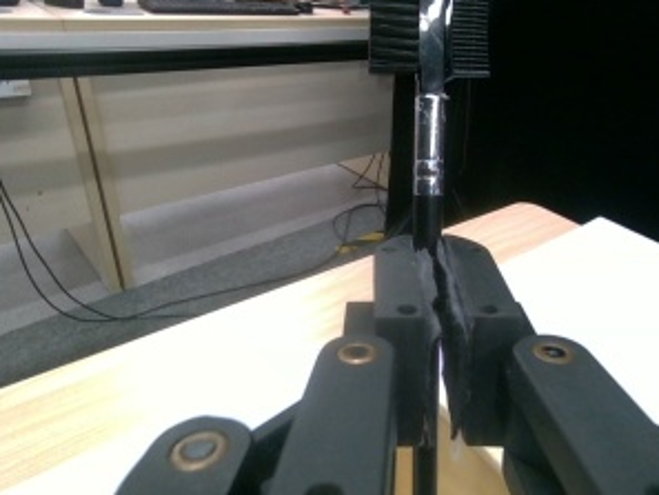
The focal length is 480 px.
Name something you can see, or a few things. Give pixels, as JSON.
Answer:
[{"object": "brush handle", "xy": [427, 165]}]

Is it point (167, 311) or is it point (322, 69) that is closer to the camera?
point (167, 311)

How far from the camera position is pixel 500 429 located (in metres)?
0.08

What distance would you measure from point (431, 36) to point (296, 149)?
62.62 inches

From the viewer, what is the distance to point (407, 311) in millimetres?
78

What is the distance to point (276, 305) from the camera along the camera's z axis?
0.41 m

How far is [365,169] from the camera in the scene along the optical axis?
2.05m

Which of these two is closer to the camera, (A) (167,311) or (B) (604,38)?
(B) (604,38)

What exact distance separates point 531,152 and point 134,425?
3.793 ft

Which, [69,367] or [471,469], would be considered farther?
[69,367]

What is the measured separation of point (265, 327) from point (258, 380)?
0.208 feet

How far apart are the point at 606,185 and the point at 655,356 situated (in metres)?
0.81

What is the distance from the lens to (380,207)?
6.837ft

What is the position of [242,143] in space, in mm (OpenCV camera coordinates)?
(-260, -320, 1512)

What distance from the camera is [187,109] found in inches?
53.53

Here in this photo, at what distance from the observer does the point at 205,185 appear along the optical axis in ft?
4.92

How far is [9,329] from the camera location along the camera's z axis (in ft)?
4.41

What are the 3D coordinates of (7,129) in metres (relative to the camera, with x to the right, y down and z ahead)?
(-0.691, -0.255, 1.118)
